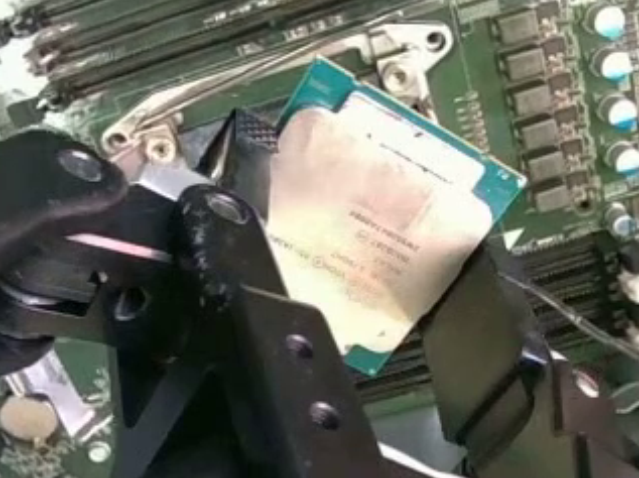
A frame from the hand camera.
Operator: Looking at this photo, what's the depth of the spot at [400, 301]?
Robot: Roughly 0.158 meters.
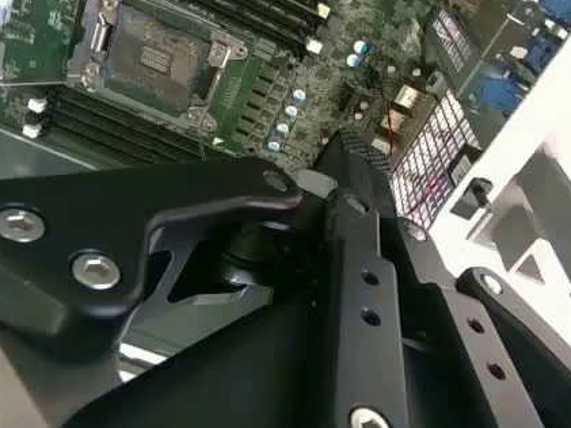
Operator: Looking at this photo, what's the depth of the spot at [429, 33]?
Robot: Roughly 0.306 meters.
